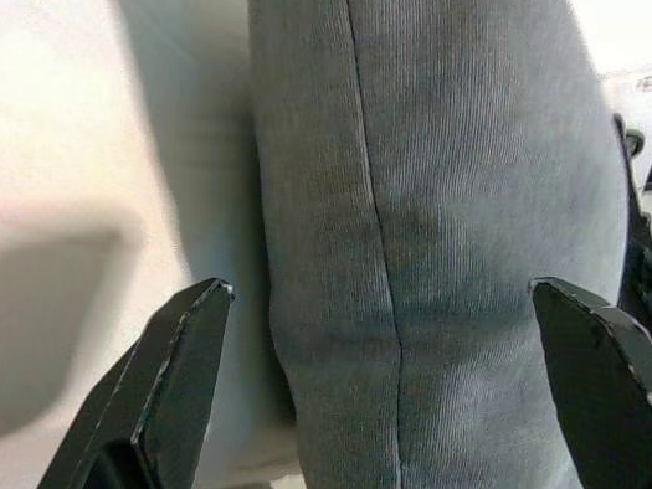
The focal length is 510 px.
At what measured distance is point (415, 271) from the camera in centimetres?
11.6

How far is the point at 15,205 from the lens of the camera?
0.336ft

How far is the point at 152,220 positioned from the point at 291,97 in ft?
0.164

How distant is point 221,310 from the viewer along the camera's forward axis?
0.102 m

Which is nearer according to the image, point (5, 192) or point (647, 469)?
point (647, 469)

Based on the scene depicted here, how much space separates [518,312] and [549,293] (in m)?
0.021

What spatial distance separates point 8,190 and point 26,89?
0.023m

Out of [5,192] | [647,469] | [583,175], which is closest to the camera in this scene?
[647,469]

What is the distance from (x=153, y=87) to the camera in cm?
14.6

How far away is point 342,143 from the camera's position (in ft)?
0.382

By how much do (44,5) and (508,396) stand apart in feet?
0.468

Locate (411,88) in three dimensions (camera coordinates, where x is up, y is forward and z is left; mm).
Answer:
(35, 113, -19)

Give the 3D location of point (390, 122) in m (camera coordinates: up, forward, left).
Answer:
(0.028, 0.113, -0.015)

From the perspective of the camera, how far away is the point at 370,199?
115mm

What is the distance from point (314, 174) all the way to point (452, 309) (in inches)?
1.81

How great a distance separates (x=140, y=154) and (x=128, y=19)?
0.039 meters

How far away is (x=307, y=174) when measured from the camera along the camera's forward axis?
12.4cm

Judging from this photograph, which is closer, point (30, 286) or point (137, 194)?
point (30, 286)

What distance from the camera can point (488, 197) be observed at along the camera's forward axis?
11.6 cm

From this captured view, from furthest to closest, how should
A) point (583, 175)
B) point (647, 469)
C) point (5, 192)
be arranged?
1. point (583, 175)
2. point (5, 192)
3. point (647, 469)

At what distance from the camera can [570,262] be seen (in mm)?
131

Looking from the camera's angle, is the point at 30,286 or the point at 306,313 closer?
the point at 30,286

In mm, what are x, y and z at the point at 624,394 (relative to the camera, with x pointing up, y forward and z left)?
(-23, 76, -46)
